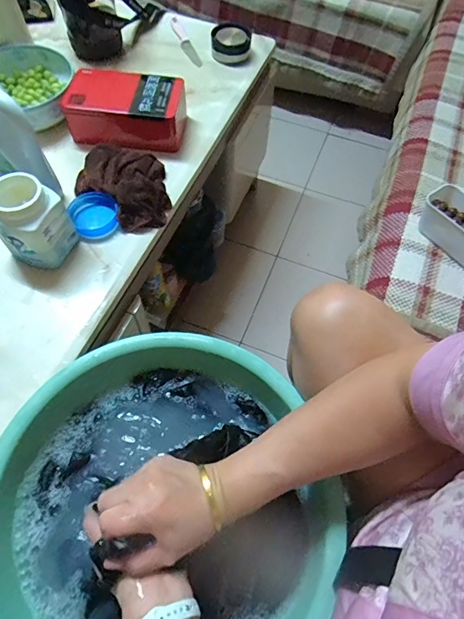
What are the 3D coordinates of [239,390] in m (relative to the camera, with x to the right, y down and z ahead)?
(0.011, 0.115, 0.553)

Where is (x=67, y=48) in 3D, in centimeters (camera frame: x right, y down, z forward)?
(-37.2, -59.0, 87.9)

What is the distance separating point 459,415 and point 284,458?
0.160 meters

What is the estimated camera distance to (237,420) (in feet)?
1.775

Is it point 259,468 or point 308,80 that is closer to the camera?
point 259,468

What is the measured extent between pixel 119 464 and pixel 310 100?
142.5 centimetres

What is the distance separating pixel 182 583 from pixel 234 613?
0.124 meters

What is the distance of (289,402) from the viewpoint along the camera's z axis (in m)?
0.496

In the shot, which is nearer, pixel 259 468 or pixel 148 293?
pixel 259 468

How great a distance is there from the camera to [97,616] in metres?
0.440

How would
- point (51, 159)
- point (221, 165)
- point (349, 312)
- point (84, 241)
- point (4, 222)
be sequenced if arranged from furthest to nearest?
point (221, 165) > point (51, 159) > point (84, 241) > point (4, 222) > point (349, 312)

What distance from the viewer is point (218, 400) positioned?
551 millimetres

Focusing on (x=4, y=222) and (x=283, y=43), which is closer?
(x=4, y=222)

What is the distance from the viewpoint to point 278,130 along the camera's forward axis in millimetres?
1407

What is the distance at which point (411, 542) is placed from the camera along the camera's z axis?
28.8cm

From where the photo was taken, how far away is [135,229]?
2.098ft

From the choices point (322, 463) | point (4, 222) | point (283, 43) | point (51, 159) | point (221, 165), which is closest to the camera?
point (322, 463)

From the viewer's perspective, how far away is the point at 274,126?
140.9cm

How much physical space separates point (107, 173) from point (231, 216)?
47.2cm

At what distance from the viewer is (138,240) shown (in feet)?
2.075

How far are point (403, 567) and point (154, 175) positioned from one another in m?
0.615

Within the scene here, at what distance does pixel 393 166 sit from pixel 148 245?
0.597m

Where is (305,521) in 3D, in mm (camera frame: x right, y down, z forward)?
(87, 251, 462)
